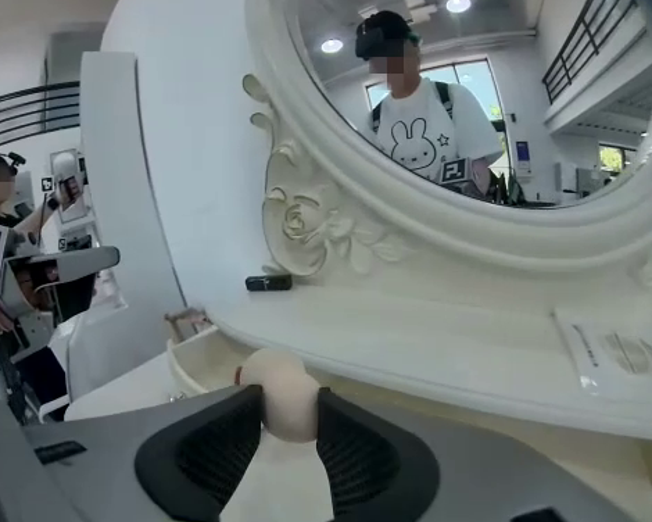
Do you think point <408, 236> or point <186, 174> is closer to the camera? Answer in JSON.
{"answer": "point <408, 236>"}
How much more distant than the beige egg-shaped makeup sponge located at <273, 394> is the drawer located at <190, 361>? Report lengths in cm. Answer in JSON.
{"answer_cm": 14}
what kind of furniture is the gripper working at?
a white vanity table
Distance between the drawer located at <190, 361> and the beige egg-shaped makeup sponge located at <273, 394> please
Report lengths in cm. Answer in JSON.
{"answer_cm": 22}
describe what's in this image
A black-fingered gripper holds a beige rounded object over an open drawer of a white vanity with an ornate mirror, which reflects a person in a bunny t-shirt.
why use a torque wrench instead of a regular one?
It lets you tighten a bolt to a set torque so you don't over- or under-tighten it.
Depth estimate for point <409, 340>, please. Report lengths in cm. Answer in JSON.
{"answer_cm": 16}
